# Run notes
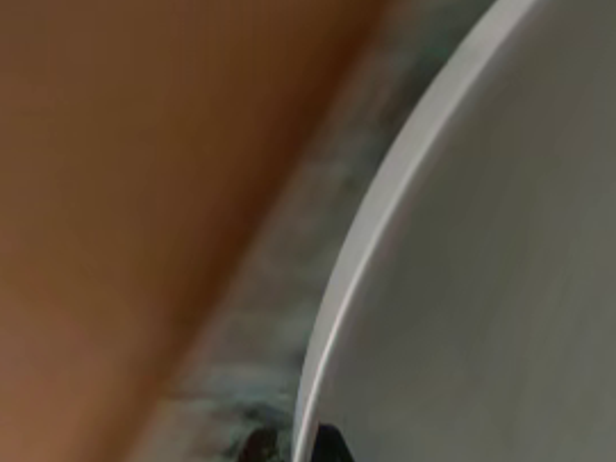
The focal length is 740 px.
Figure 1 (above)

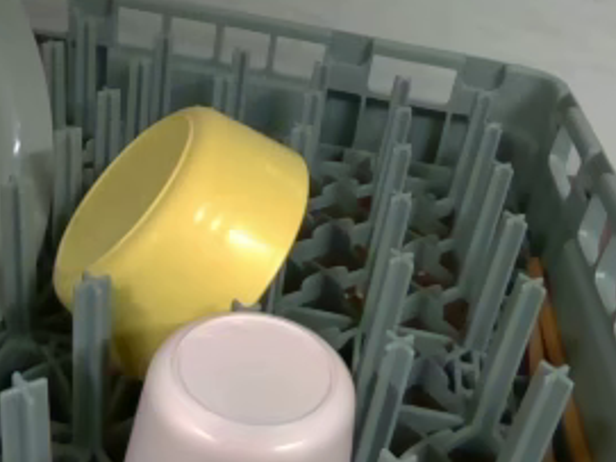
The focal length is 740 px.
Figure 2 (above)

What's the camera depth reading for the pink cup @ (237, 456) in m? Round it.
In camera coordinates, the pink cup @ (237, 456) has a depth of 0.18 m.
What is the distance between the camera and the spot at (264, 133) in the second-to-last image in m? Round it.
The camera sees the spot at (264, 133) in the second-to-last image at a depth of 0.65 m.
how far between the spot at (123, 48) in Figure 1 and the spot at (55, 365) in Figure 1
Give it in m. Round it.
The segment joining the spot at (123, 48) in Figure 1 and the spot at (55, 365) in Figure 1 has a length of 0.25 m.
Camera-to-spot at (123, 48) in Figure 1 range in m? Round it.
The z-distance from the camera to the spot at (123, 48) in Figure 1 is 0.55 m.
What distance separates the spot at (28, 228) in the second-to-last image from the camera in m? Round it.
The photo places the spot at (28, 228) in the second-to-last image at a depth of 0.54 m.
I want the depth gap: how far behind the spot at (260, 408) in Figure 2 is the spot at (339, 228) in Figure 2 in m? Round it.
Depth-wise, the spot at (339, 228) in Figure 2 exceeds the spot at (260, 408) in Figure 2 by 0.25 m.
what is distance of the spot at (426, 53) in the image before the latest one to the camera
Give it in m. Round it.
The camera is separated from the spot at (426, 53) in the image before the latest one by 0.54 m.
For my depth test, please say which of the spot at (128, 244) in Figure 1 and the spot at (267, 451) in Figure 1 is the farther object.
Of the two, the spot at (128, 244) in Figure 1 and the spot at (267, 451) in Figure 1, the farther is the spot at (128, 244) in Figure 1.
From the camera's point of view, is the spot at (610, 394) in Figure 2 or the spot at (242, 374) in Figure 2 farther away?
From the camera's viewpoint, the farther of the spot at (242, 374) in Figure 2 and the spot at (610, 394) in Figure 2 is the spot at (610, 394) in Figure 2.
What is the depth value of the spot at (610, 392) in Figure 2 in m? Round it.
From the lens, the spot at (610, 392) in Figure 2 is about 0.32 m away.
